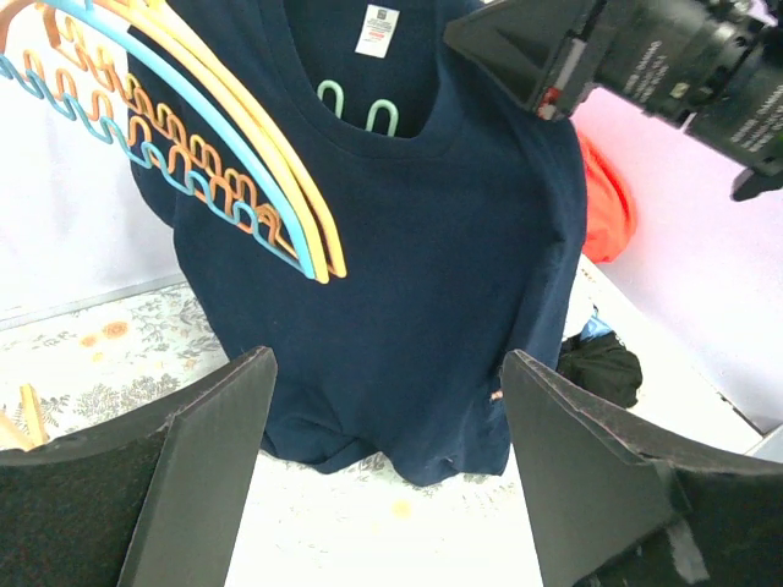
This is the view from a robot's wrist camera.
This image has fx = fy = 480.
If the hand keeps moving straight where it points, how far until the fingertips are level with the small white label? I need it in inches. Return JSON.
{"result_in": 10.8}

Is the t-shirt near 460,210 sitting left or right of the fingertips? Return JSON.
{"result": "right"}

What's the depth of the t-shirt near 460,210 in this frame? I need it in inches. Return JSON.
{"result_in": 13.8}

